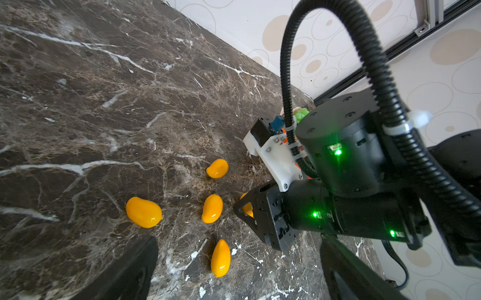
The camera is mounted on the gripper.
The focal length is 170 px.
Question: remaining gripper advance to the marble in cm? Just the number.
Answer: 18.7

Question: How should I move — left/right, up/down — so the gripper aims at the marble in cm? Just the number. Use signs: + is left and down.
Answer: [15.1, -4.0]

